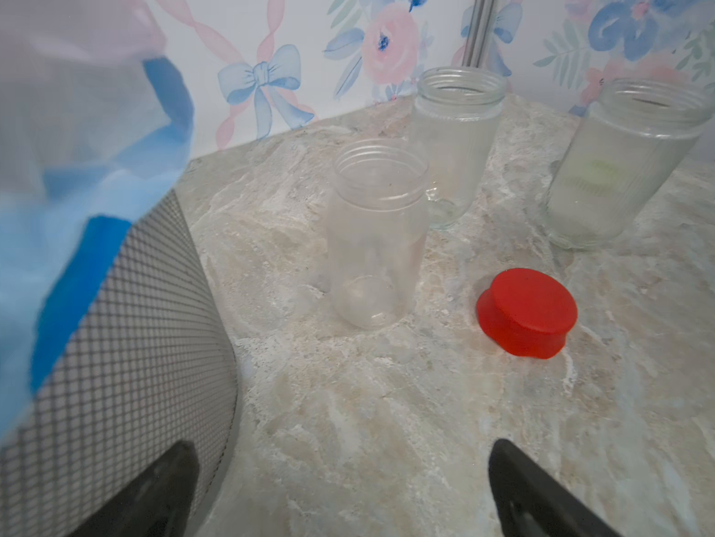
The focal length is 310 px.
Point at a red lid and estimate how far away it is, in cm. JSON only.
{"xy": [527, 310], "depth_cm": 24.0}
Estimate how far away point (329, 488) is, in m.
0.19
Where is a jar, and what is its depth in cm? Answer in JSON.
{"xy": [639, 130], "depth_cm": 24.0}
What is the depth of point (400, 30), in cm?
58.1
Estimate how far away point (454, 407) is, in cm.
22.1
